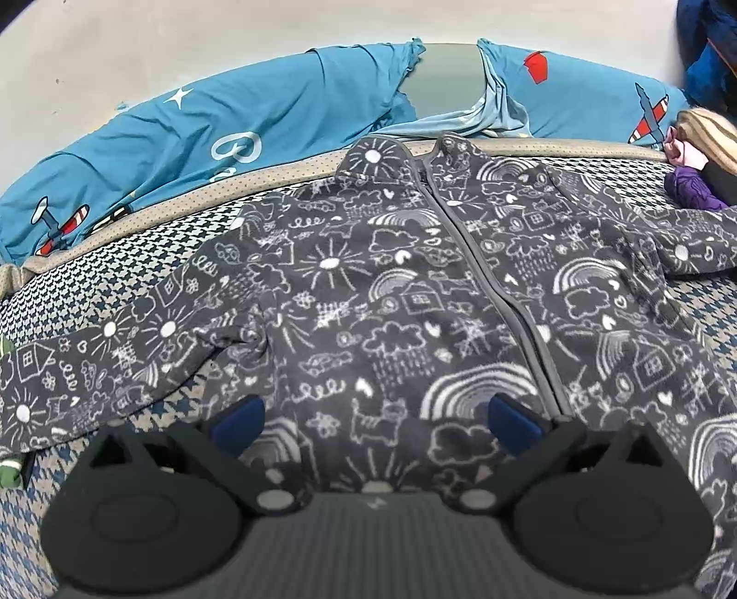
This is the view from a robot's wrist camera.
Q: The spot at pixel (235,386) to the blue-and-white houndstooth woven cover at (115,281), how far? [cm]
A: 27 cm.
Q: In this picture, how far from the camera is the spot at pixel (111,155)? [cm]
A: 36 cm.
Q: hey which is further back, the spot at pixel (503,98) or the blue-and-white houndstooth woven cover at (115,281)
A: The spot at pixel (503,98).
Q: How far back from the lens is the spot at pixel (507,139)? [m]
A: 0.43 m.
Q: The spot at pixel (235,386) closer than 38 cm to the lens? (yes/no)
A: Yes.
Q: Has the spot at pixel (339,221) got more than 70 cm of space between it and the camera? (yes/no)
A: No.
